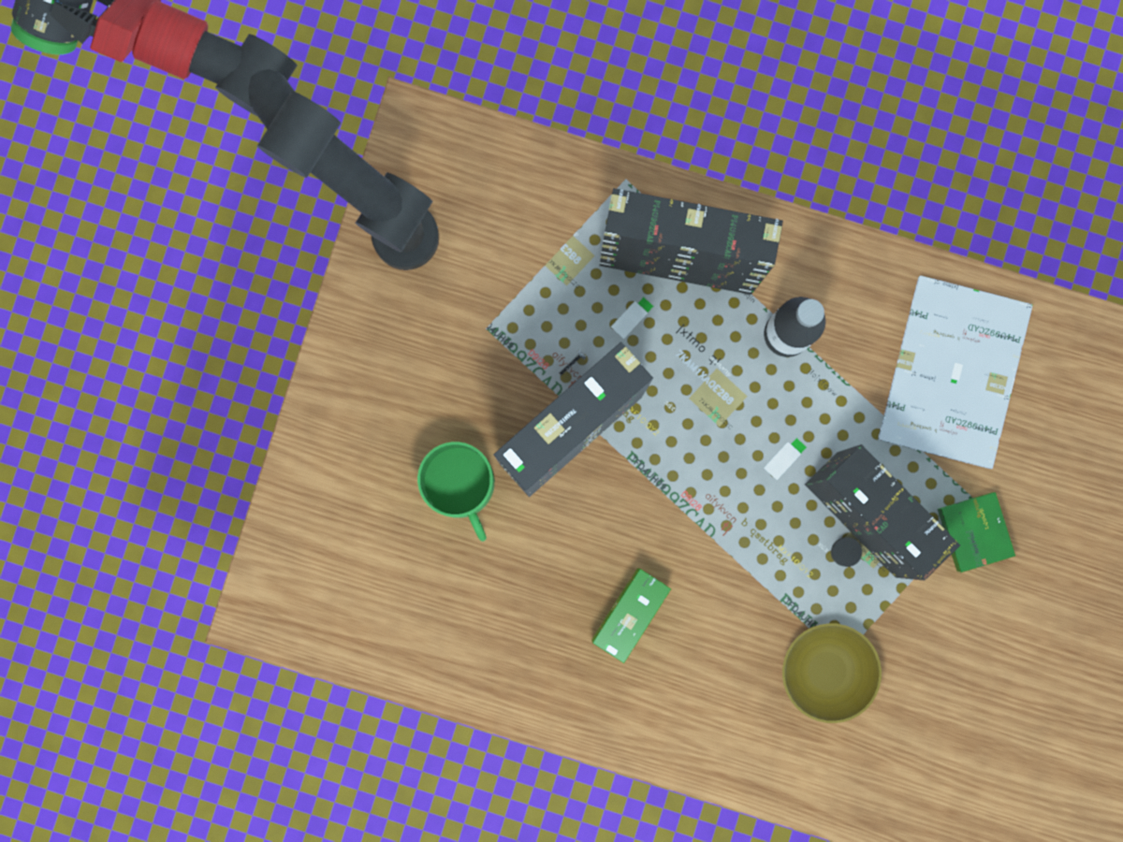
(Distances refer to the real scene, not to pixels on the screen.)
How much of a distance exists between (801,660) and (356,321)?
2.320 feet

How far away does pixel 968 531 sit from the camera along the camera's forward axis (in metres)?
2.436

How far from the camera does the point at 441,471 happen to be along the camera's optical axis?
2.462 metres

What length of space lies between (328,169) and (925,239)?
148.5 centimetres

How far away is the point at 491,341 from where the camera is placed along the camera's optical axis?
97.51 inches

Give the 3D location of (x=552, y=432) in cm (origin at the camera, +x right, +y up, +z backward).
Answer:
(-1.0, -1.3, -216.6)

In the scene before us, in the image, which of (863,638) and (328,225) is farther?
(328,225)

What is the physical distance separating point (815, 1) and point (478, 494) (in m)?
1.336

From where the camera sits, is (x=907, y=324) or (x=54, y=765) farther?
(x=54, y=765)

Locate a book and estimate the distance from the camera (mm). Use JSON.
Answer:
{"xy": [955, 372], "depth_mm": 2466}

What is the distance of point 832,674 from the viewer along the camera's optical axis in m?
2.447

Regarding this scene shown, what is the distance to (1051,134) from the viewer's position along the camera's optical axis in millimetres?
3354

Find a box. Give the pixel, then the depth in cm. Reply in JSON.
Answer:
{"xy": [977, 531], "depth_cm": 243.6}

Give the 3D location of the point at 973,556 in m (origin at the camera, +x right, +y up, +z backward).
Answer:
(0.515, -0.169, -2.434)

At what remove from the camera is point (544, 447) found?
2165 millimetres

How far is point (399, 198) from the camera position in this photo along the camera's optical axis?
7.405ft

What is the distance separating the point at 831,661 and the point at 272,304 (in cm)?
131.2

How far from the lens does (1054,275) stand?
333.8 centimetres

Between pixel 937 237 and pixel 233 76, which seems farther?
pixel 937 237
